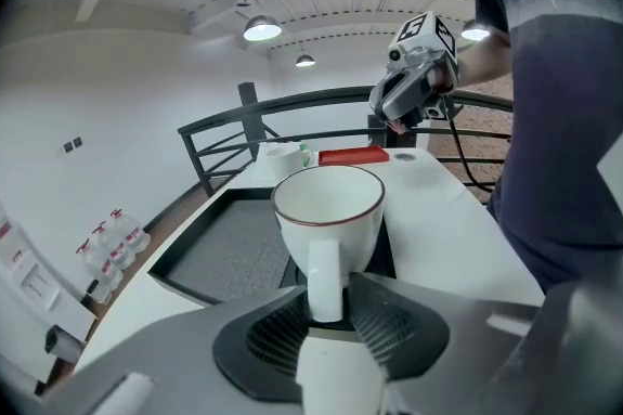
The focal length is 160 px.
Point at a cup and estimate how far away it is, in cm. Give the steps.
Position in the image: (286, 159)
Edge pixels: (268, 168), (301, 152)
Size in the image = √((301 − 268)² + (168 − 152)²) = 37 px
True size ≈ 7.9 cm
Depth = focal length × true size ÷ size in the image = 160 × 7.9 ÷ 37 = 34.2 cm
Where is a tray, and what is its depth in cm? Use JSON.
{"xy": [230, 254], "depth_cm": 20.4}
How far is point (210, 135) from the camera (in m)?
2.534
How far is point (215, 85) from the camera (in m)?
2.437
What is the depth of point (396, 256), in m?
0.184
